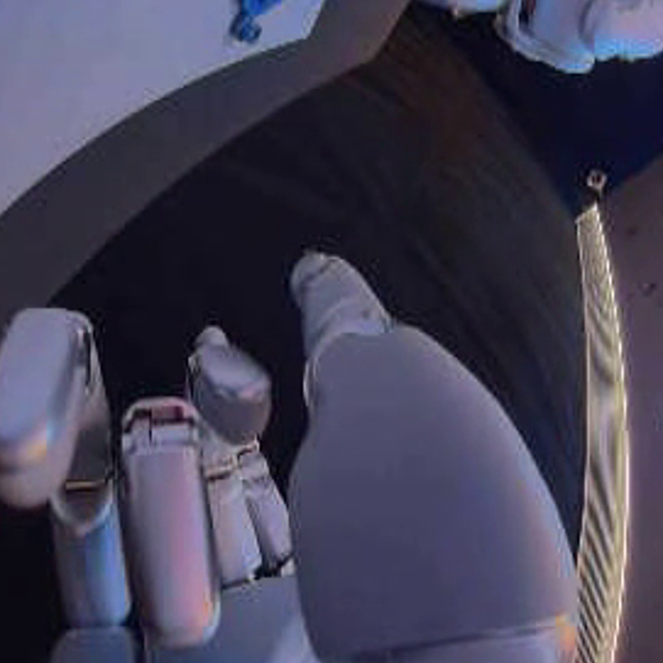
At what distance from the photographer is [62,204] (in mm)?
193

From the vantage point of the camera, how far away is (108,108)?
18.1cm

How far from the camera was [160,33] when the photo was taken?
17.7 cm

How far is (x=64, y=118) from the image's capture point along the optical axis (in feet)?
0.49
